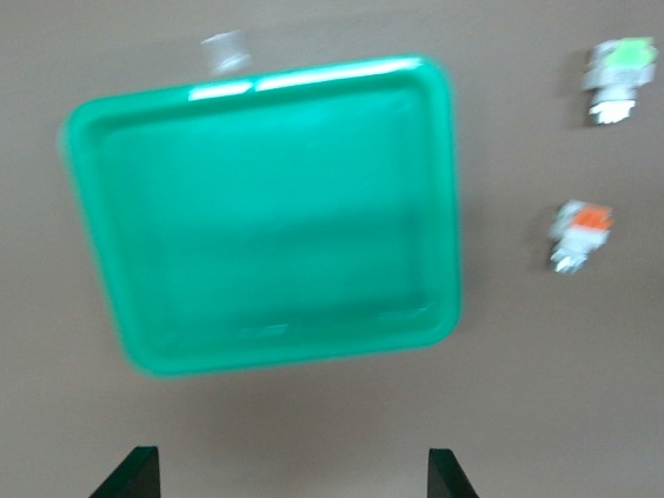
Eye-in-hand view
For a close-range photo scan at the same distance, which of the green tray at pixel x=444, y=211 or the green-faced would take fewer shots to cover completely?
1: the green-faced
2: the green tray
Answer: 1
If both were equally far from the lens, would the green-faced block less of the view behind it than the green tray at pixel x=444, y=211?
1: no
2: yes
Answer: 2
